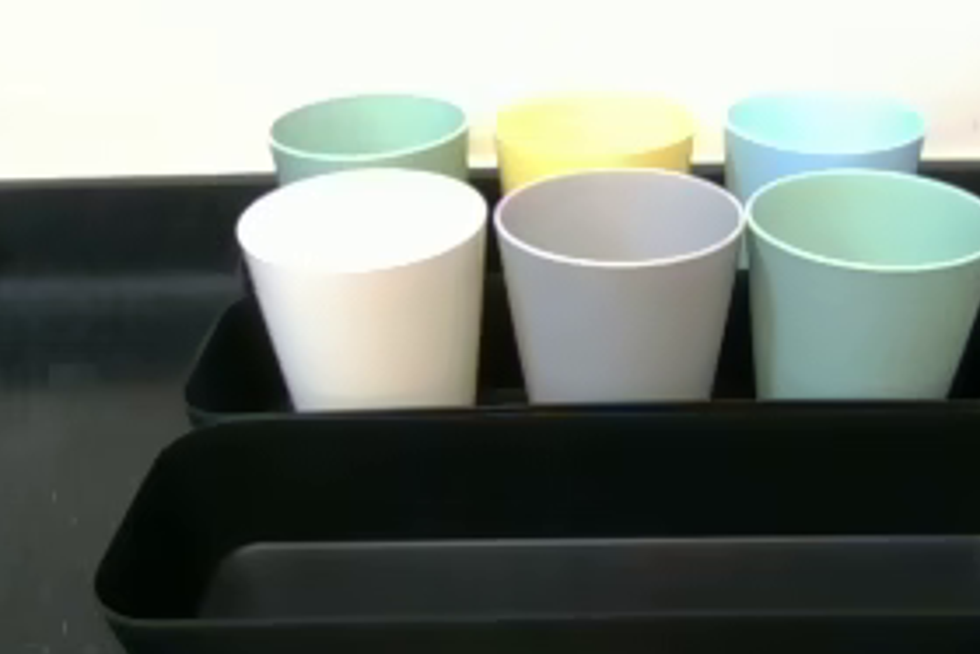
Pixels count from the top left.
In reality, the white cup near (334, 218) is 6.7 centimetres wide.
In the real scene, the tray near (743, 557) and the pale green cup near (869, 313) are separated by 8.1 centimetres, point to point.
